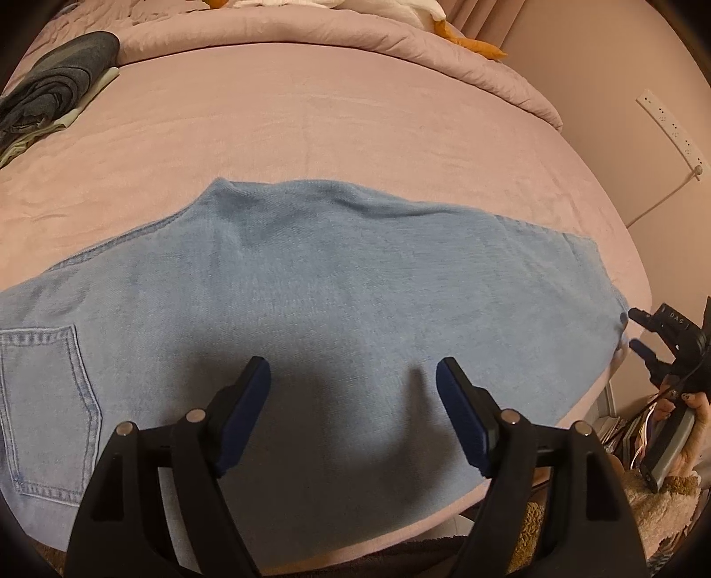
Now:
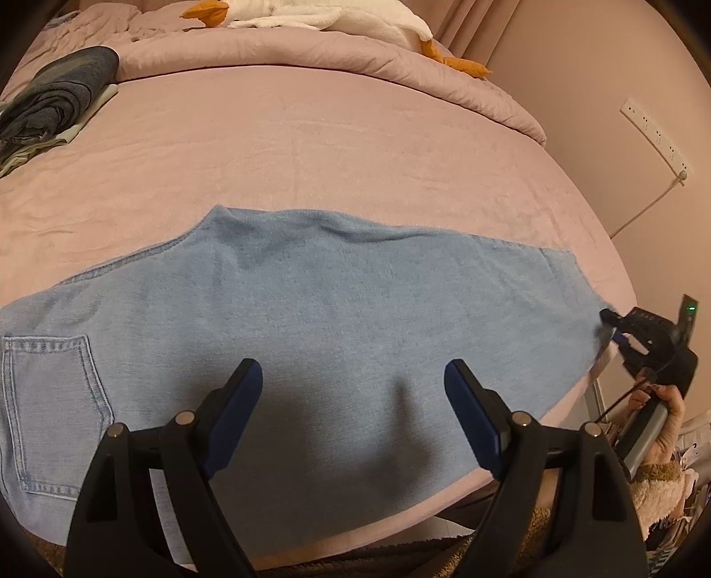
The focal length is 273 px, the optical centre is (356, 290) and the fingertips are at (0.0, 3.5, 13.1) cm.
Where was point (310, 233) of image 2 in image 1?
[323, 206]
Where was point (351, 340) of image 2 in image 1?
[370, 330]
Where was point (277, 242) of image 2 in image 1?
[284, 216]
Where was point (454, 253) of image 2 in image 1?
[480, 233]
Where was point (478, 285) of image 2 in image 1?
[505, 269]
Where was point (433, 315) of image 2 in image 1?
[459, 302]
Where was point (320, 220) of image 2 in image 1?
[334, 192]
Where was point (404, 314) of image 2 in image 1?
[428, 300]
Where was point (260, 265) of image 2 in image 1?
[266, 243]
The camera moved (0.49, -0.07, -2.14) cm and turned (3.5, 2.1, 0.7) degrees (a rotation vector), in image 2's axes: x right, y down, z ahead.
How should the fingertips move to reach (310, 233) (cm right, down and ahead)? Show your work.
Match in image 1: (323, 206)
Lens distortion: small
With the camera's turn undone = (323, 206) rotated by (-3.5, -2.1, -0.7) degrees = (313, 224)
Parallax in y = 224 - 233 = -9 px, too small to triangulate
Depth by eye ≈ 17.7 cm
Right of the camera = (x - centre x) × depth / focal length = (310 - 356) × 17.7 / 273 = -3.0 cm
Down from the camera = (y - centre y) × depth / focal length = (233 - 290) × 17.7 / 273 = -3.7 cm
Offset = (right, down, depth) - fingertips = (-3.0, -3.7, 17.7) - (0.0, 3.5, 13.1) = (-3.0, -7.2, 4.6) cm
Between the fingers? no
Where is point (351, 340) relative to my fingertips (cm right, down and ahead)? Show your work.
Match in image 1: (370, 330)
Lens distortion: too large to triangulate
Depth by eye ≈ 16.3 cm
Right of the camera = (x - centre x) × depth / focal length = (351 - 356) × 16.3 / 273 = -0.3 cm
Down from the camera = (y - centre y) × depth / focal length = (340 - 290) × 16.3 / 273 = 3.0 cm
Offset = (right, down, depth) - fingertips = (-0.3, 3.0, 16.3) - (0.0, 3.5, 13.1) = (-0.3, -0.5, 3.2) cm
Between the fingers? no
